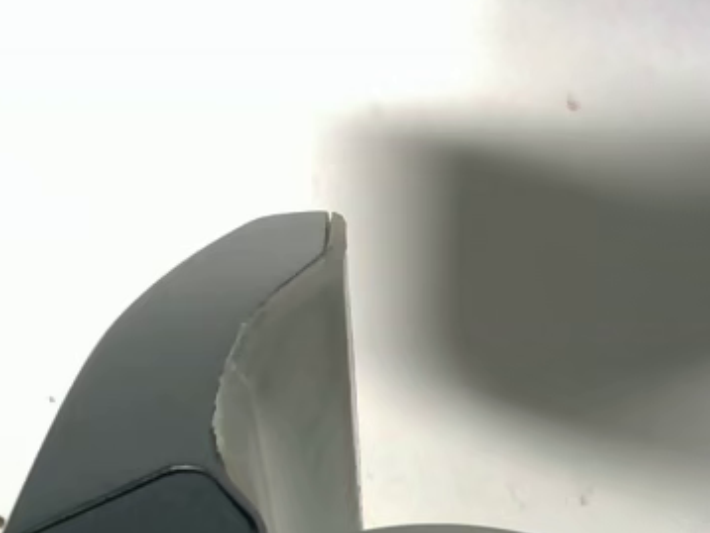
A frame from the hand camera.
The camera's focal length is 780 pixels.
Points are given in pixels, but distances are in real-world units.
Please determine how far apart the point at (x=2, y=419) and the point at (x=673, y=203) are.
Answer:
247 millimetres
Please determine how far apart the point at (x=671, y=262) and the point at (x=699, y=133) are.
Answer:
36 millimetres
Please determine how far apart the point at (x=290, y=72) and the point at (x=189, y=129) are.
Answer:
34 millimetres
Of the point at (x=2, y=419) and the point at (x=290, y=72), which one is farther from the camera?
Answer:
The point at (x=2, y=419)
